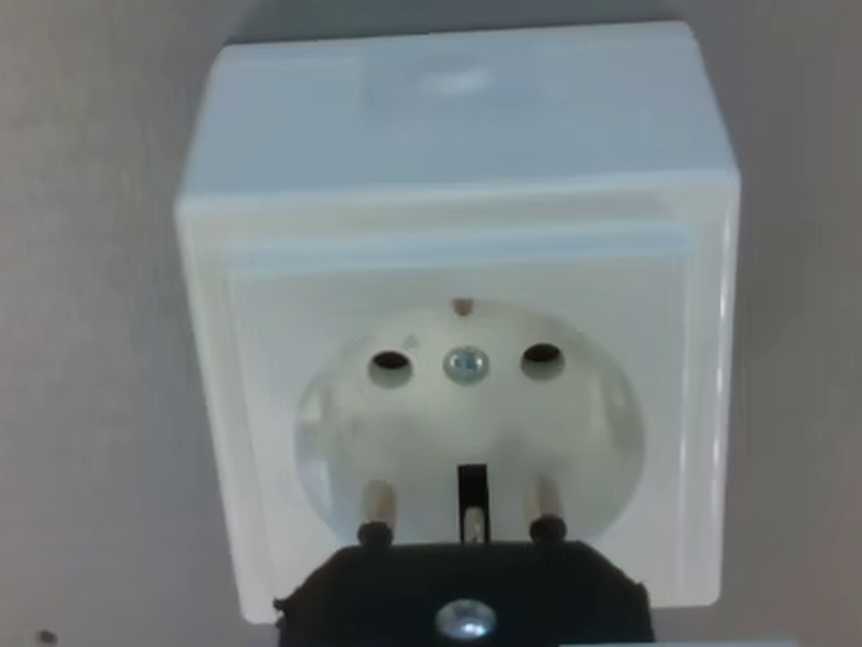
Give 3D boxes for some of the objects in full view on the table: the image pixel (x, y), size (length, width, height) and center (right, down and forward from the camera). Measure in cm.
1. white power socket: [422, 270]; [5.9, 5.6, 5.1]; [0.4, -0.2, 18.2] cm

